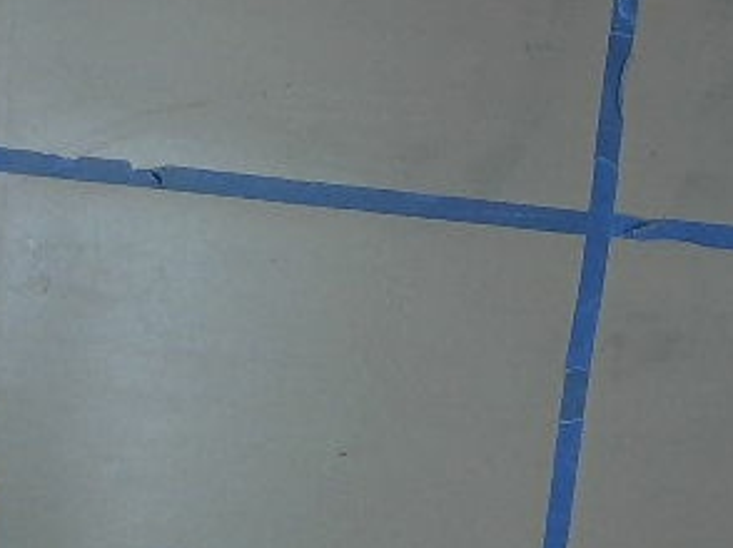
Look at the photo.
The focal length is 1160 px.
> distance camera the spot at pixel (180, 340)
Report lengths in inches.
approximately 19.2 inches
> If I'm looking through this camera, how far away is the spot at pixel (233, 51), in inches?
approximately 18.0 inches
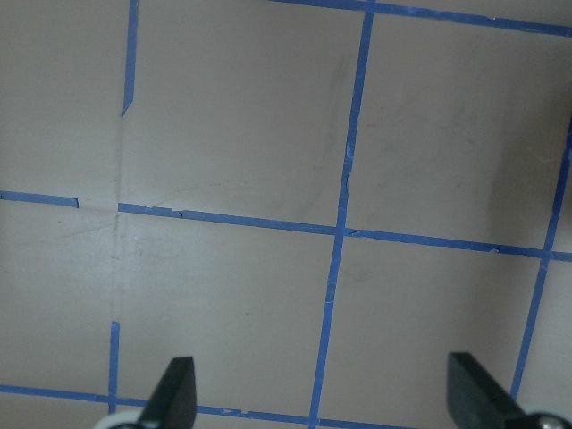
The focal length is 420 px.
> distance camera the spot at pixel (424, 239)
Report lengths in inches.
approximately 18.4 inches
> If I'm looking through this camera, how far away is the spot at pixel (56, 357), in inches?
approximately 19.5 inches
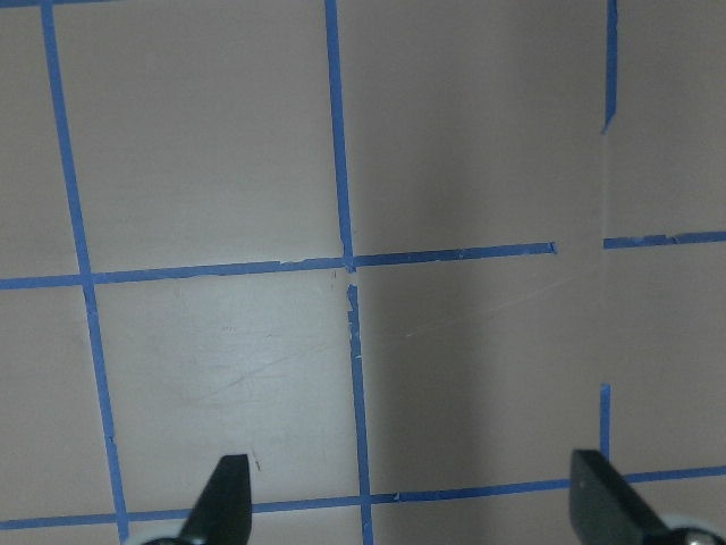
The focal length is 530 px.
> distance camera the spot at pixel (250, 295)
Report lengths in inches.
approximately 19.2 inches
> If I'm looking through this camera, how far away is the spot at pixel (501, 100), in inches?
approximately 18.3 inches
